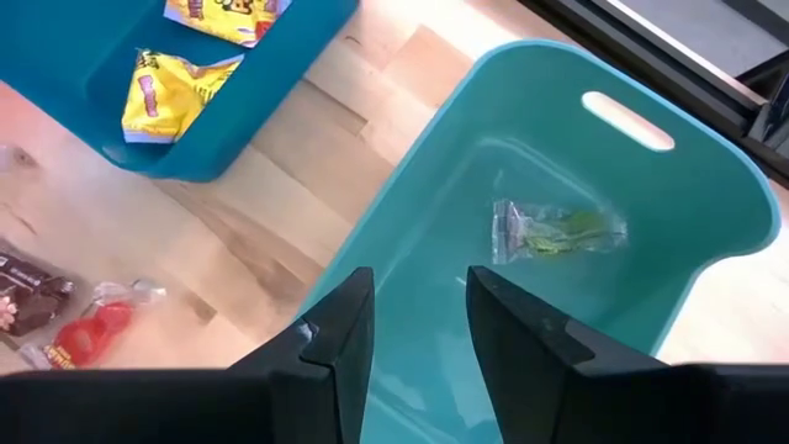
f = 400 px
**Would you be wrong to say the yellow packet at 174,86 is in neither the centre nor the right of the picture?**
No.

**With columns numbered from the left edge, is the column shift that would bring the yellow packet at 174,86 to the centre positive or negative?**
Positive.

